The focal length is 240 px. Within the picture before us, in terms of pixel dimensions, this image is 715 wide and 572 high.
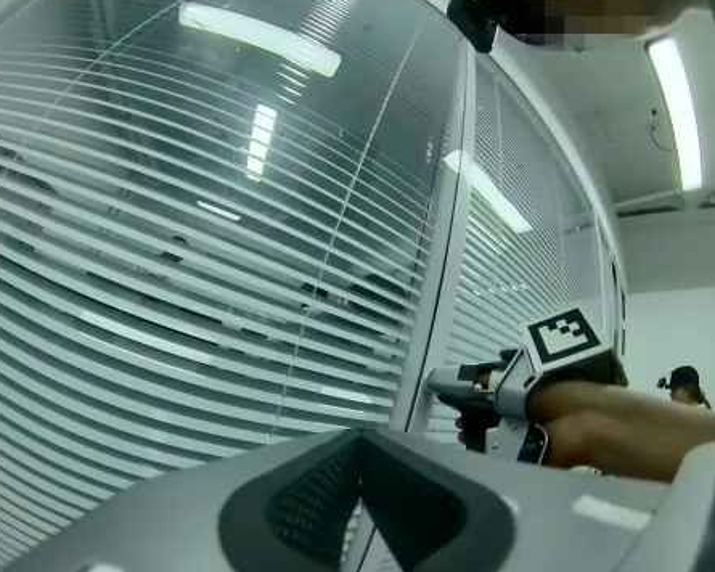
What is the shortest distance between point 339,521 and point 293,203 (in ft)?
0.978

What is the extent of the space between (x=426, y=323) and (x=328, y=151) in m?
0.278

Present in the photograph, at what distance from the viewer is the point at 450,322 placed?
0.340 meters

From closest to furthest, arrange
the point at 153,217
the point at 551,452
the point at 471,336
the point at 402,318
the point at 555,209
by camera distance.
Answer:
the point at 551,452
the point at 153,217
the point at 402,318
the point at 471,336
the point at 555,209

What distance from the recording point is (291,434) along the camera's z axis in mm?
233

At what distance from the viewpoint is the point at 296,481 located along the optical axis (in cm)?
5.6

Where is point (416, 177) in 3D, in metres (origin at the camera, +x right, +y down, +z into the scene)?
(0.098, -0.185, 0.391)

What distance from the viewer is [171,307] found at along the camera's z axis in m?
0.207

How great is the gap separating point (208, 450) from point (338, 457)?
20.6 cm

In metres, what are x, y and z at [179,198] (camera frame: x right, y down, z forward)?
(-0.189, -0.098, 0.224)

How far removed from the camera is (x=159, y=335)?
19.6cm

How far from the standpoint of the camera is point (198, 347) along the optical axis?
0.211m

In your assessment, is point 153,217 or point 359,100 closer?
point 153,217

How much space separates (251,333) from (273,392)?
0.225ft

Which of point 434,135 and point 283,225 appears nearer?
point 283,225

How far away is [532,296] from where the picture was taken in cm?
52.9

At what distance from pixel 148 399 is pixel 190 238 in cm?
16.6

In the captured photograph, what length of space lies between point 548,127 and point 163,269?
4.998ft

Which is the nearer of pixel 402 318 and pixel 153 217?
pixel 153 217

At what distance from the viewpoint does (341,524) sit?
0.249 feet

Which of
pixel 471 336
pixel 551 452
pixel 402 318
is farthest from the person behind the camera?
pixel 471 336

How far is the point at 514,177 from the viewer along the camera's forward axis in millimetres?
586

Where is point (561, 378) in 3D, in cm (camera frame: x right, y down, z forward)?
(16.4, 7.0, 14.9)
